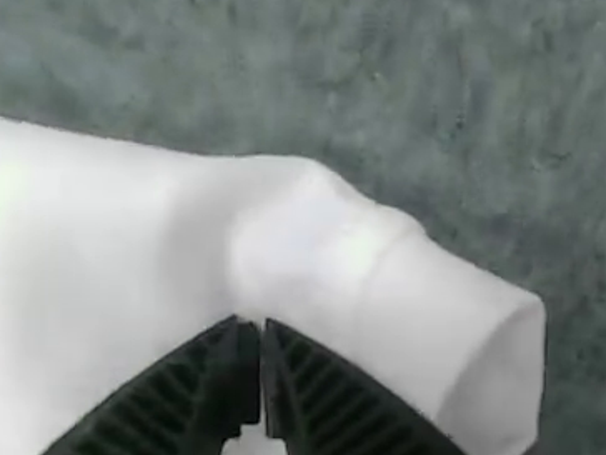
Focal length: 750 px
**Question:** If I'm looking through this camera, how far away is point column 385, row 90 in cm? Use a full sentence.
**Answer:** In camera coordinates, point column 385, row 90 has a depth of 11.3 cm.

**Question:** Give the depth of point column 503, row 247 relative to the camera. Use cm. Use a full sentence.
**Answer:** Looking through the camera, point column 503, row 247 is about 11.9 cm away.

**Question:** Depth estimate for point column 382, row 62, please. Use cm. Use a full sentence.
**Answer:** The distance between the camera and point column 382, row 62 comes out to 11.2 cm.

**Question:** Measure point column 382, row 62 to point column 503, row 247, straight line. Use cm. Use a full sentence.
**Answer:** The 3D distance between point column 382, row 62 and point column 503, row 247 comes to 3.5 cm.

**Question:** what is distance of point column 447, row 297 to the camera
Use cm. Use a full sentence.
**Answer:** The camera is separated from point column 447, row 297 by 11.1 cm.

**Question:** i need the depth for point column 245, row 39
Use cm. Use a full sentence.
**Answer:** From where the picture was taken, point column 245, row 39 is about 11.1 cm away.

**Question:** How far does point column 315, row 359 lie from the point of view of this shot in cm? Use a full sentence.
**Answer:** The camera is separated from point column 315, row 359 by 11.3 cm.

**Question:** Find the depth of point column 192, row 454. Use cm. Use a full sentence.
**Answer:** As far as I can tell, point column 192, row 454 is 9.9 cm from the camera.

